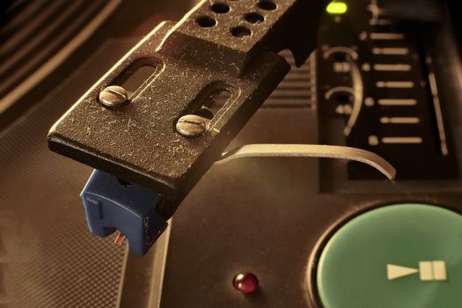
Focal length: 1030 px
Estimate depth: the curved metal bracket.
=> 16.3 cm
Tell me how far into the scene the silver screw near column 192, row 125 sits, measured from the camera.
=> 15.6 cm
